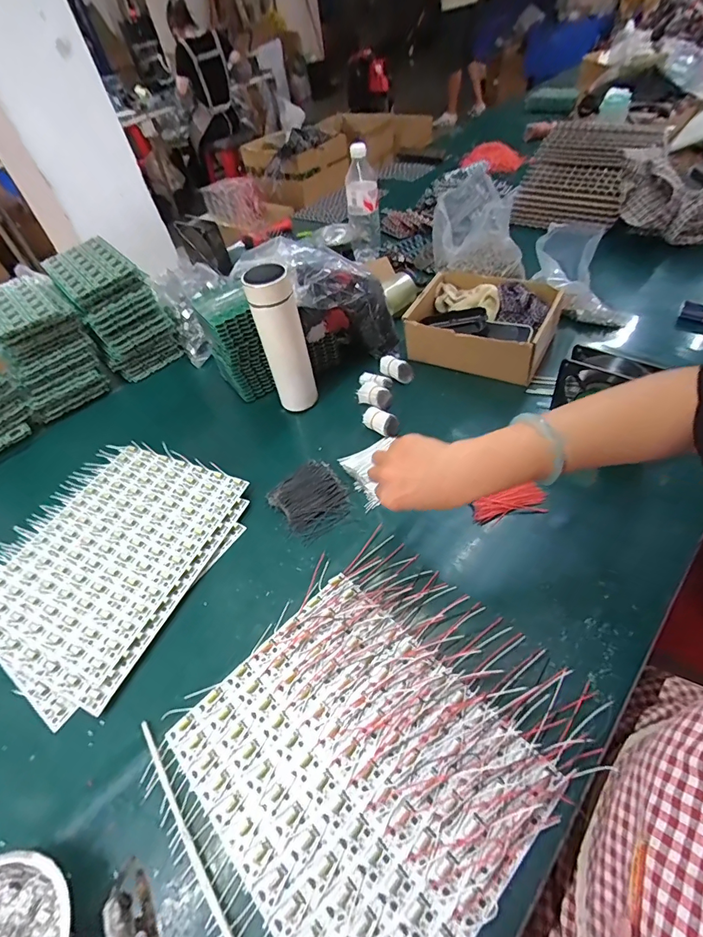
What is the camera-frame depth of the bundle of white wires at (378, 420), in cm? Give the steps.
Opposite edges: (363, 413), (397, 431)
True span across the view ≈ 6.0 cm
Apparent span = √((397 - 363)² + (431 - 413)²) = 38 px
Focal length ≈ 430 px
Distance = focal length × true span / apparent span = 430 × 6.0 / 38 = 67.9 cm
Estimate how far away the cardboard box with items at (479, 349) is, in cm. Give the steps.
Opposite edges: (407, 309), (551, 343)
True span across the view ≈ 25.7 cm
Apparent span = √((551 - 407)² + (343 - 309)²) = 148 px
Distance = focal length × true span / apparent span = 430 × 25.7 / 148 = 74.7 cm
